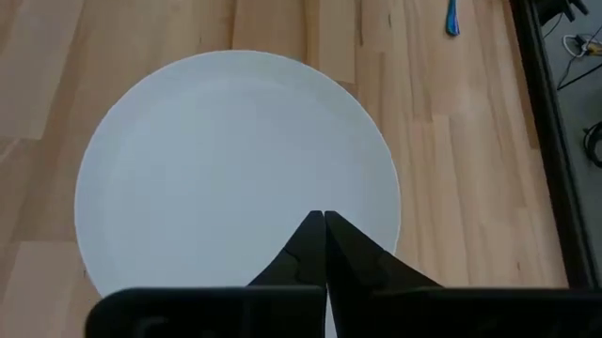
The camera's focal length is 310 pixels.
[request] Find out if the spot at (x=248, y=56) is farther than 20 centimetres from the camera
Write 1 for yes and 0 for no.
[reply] 1
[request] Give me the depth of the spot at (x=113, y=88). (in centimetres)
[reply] It's about 26.9 centimetres away.
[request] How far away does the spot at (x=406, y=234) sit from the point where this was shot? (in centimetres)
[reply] That's 30.2 centimetres.
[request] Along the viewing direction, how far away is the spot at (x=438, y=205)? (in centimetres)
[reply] The camera is 32.1 centimetres from the spot at (x=438, y=205).
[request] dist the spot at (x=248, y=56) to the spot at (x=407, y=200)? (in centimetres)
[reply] About 21.2 centimetres, straight-line.
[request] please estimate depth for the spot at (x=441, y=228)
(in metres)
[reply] The depth is 0.314 metres.
